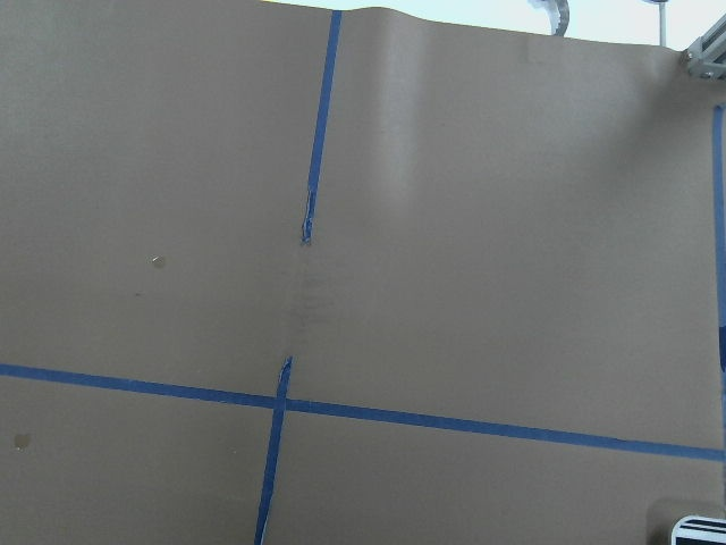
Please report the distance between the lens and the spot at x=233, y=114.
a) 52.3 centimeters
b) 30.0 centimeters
a
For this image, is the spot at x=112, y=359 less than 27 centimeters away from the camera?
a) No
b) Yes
a
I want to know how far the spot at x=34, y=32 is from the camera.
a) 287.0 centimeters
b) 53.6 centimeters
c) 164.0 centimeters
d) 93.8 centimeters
b
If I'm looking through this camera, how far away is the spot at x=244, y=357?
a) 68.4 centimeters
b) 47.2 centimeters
b
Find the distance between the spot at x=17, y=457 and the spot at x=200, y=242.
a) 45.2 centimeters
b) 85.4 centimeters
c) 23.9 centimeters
c
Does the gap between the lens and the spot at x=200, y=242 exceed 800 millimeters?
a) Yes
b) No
b
